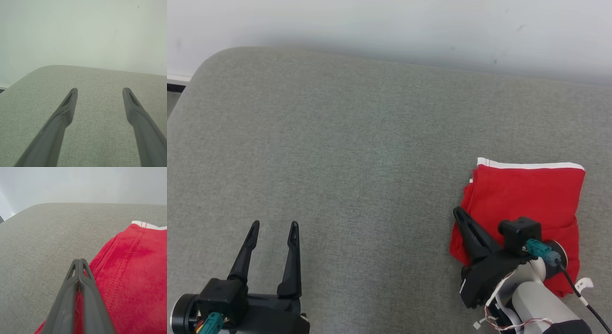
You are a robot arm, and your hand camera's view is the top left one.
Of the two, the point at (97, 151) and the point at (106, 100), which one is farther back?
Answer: the point at (106, 100)
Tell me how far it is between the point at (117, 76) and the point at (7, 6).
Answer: 65.5 centimetres
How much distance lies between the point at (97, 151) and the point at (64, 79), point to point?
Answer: 25.5 centimetres
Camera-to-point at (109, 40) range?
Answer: 56.2 centimetres
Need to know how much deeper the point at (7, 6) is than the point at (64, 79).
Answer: 22.5 centimetres
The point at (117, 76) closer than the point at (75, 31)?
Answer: yep
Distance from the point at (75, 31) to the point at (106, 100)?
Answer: 44.7 centimetres
